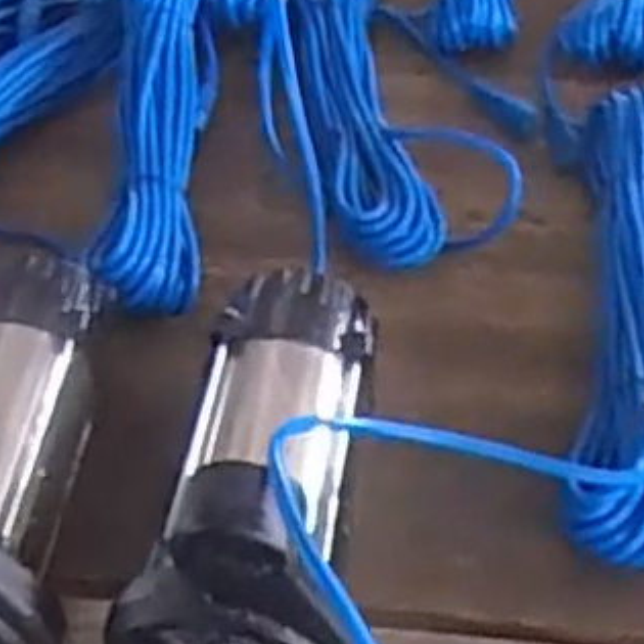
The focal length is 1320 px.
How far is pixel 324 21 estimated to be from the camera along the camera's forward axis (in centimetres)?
95.7

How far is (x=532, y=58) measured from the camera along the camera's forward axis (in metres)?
1.030

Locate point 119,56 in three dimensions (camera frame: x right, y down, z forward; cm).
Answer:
(-15.1, -19.9, 96.5)

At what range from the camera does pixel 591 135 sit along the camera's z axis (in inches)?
34.97

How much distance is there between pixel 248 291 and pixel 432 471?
5.71 inches

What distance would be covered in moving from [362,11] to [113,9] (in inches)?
7.44

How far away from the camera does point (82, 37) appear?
0.962m

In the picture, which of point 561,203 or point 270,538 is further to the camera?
point 561,203

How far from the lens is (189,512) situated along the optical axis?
0.557 m

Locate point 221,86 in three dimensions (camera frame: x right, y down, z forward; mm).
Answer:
(-77, -182, 1002)

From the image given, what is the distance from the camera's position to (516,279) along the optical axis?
32.94 inches

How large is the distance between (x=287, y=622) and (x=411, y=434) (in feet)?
0.382

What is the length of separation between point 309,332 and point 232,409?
0.059m

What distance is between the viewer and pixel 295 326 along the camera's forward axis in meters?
0.696

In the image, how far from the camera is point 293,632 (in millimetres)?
580

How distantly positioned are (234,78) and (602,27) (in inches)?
11.02

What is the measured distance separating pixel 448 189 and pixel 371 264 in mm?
99

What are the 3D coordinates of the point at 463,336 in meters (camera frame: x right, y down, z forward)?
(0.086, 0.008, 0.812)

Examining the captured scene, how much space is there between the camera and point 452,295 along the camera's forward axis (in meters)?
0.832
